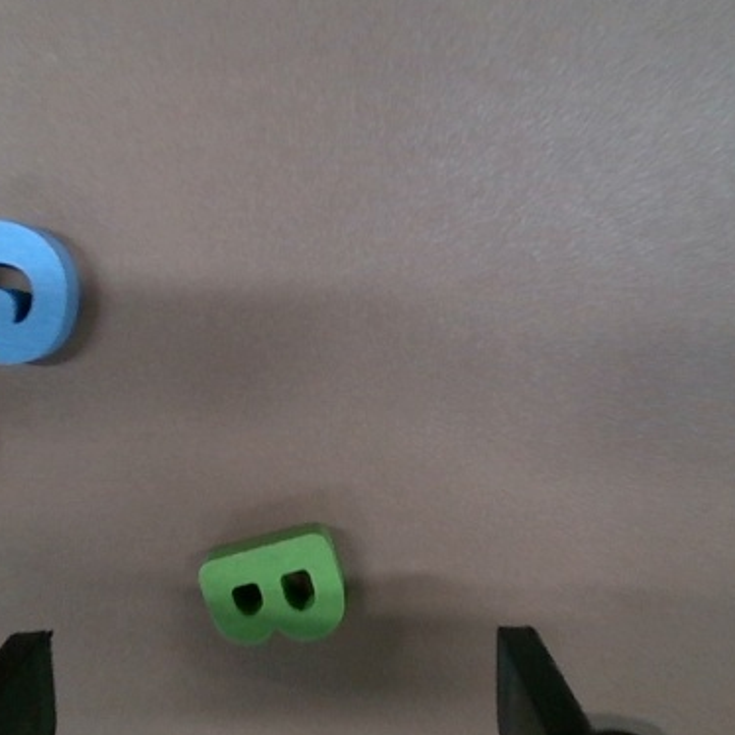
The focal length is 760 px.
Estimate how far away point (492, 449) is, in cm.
17.3
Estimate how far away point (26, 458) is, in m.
0.18
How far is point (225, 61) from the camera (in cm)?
16.2
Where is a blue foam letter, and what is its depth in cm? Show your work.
Pixel: (12, 325)
Edges: (1, 221), (1, 362)
Span in the image = 362 - 221 = 141 px
Real span ≈ 3.0 cm
Distance from the camera = focal length × real span / span in the image = 760 × 3.0 / 141 = 16.2 cm
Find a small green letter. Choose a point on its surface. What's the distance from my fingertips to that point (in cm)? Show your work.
Where the fingertips would meet: at (275, 643), depth ≈ 16.4 cm
Small green letter: at (270, 584), depth ≈ 17.1 cm
Ahead = object depth - fingertip depth = 17.1 - 16.4 = 0.7 cm
Right of the fingertips ≈ -0.2 cm
Down from the fingertips ≈ -1.1 cm
Straight-line distance = √(ahead² + right² + down²) = √(0.7² + (-0.2)² + (-1.1)²) = 1.3 cm
